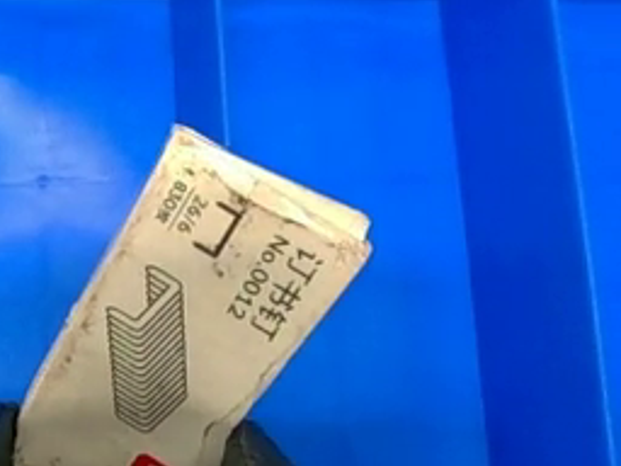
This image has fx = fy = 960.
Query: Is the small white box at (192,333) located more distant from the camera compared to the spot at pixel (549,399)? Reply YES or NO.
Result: NO.
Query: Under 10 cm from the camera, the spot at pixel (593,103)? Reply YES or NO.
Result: NO.
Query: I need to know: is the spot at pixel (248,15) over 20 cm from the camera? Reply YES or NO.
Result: YES.
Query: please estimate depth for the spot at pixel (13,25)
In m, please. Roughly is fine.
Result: About 0.26 m.
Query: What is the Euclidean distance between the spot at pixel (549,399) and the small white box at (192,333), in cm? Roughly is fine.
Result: Looks like 13 cm.
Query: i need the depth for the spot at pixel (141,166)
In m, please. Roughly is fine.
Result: 0.26 m.
